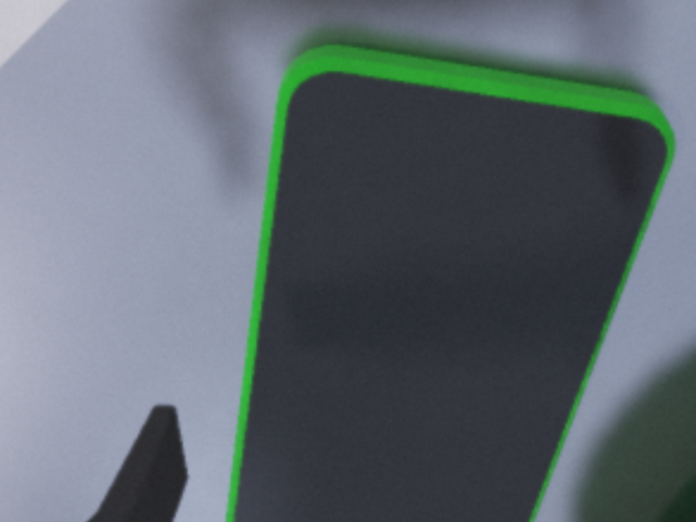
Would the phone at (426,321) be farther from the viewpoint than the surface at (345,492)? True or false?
false
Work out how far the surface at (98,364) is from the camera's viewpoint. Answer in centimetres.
Relative to the camera, the surface at (98,364) sits at a depth of 22.0 centimetres.
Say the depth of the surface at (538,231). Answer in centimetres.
The camera sees the surface at (538,231) at a depth of 18.6 centimetres.
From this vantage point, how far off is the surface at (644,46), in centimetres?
In camera coordinates, the surface at (644,46) has a depth of 17.0 centimetres.
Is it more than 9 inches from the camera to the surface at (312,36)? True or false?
false
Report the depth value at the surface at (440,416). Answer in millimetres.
Seen from the camera, the surface at (440,416) lies at a depth of 217 millimetres.
